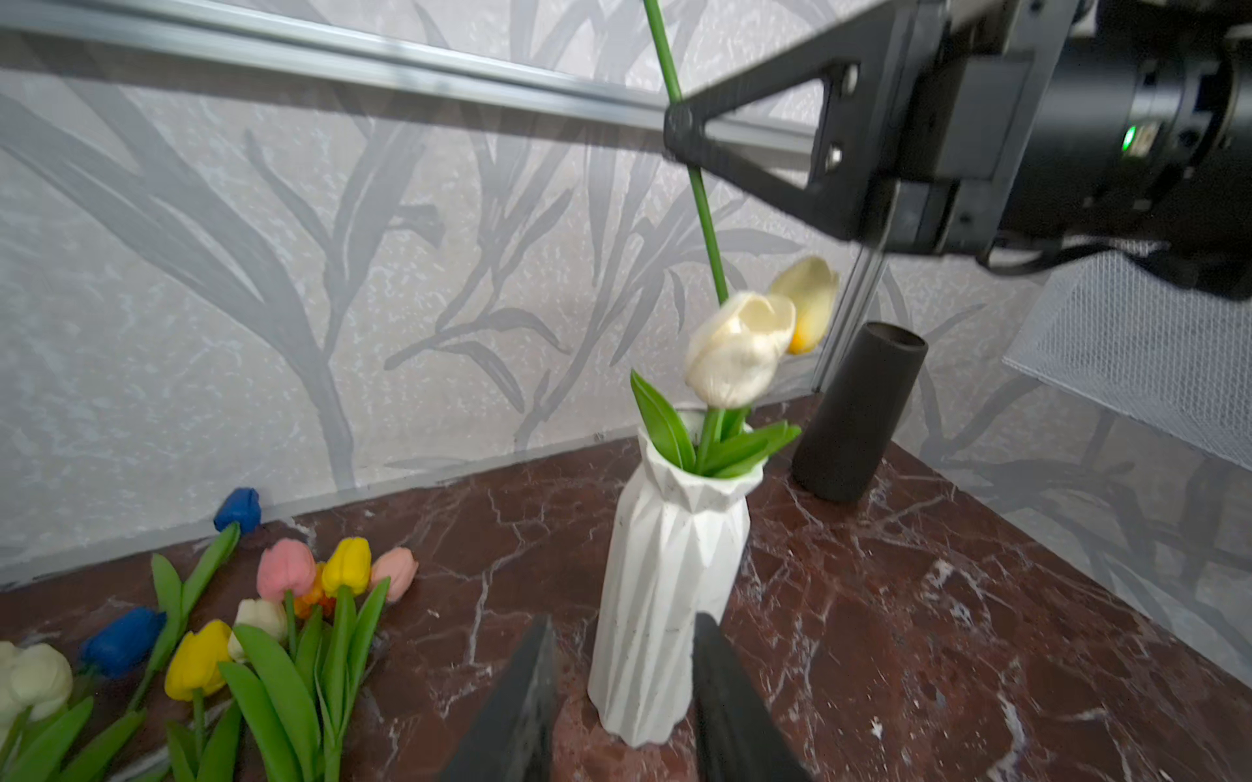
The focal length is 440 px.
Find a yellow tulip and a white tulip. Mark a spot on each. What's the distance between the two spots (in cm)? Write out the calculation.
Yellow tulip: at (193, 672), depth: about 30.2 cm
White tulip: at (741, 340), depth: about 15.1 cm
Gap across the image: about 39.1 cm
Depth gap = 30.2 - 15.1 = 15.1 cm
Total distance = sqrt(gap across the image^2 + depth gap^2) = sqrt(39.1^2 + 15.1^2) = 41.9 cm
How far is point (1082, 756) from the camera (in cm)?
36.8
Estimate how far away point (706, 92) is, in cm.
16.0
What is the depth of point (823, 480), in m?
0.572
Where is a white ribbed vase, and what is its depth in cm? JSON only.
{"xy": [680, 525], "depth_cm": 22.8}
